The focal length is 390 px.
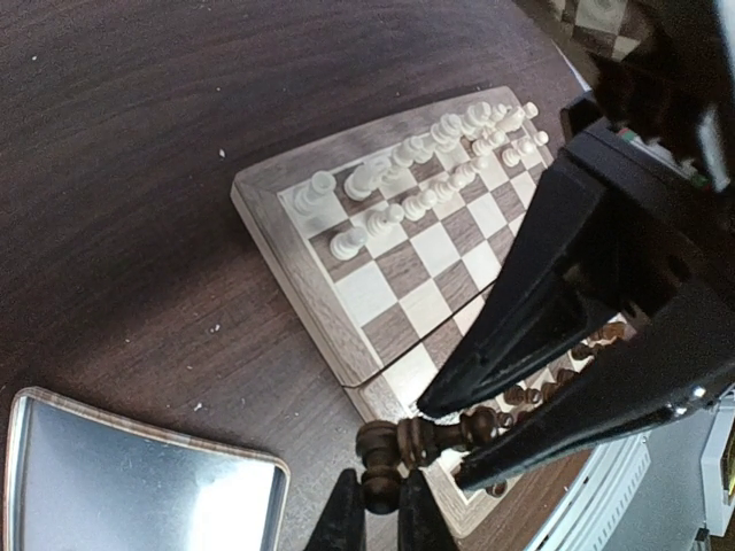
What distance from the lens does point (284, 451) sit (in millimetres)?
218

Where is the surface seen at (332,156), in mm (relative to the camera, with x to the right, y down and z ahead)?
(-29, -83, 238)

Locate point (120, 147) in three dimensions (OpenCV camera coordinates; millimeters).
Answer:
(-165, -89, 200)

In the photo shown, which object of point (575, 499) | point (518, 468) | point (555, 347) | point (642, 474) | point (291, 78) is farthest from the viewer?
point (642, 474)

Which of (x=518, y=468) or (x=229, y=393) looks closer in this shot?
(x=518, y=468)

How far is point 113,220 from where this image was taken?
194 millimetres

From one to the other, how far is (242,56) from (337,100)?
82 mm

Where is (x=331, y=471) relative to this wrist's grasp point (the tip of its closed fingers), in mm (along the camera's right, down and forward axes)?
(-31, 65, 135)

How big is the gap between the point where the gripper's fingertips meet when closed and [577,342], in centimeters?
7.9

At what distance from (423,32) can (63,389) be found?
42.5 cm

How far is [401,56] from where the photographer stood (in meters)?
0.315

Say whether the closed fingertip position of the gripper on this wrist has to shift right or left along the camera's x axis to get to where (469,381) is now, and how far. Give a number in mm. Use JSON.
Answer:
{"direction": "right", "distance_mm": 24}

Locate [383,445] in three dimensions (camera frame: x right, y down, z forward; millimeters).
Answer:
(1, 43, 99)

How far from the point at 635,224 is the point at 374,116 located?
9.81 inches

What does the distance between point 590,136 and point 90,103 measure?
285mm

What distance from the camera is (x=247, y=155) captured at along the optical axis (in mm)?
238

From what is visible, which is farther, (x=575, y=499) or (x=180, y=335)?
(x=575, y=499)

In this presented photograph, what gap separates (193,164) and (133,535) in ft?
0.766

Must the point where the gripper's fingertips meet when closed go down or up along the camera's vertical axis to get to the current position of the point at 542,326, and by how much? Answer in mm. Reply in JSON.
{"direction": "up", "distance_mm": 40}

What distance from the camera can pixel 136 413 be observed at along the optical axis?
0.601 feet

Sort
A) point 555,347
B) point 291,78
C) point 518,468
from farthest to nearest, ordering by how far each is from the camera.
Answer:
1. point 291,78
2. point 555,347
3. point 518,468

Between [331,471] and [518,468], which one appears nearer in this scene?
[518,468]

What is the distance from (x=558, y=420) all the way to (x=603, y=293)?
0.176 ft

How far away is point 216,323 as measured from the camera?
0.214m

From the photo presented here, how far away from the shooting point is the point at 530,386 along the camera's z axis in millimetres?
280

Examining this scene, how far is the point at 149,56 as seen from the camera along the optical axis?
214 millimetres

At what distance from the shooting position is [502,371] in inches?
4.40
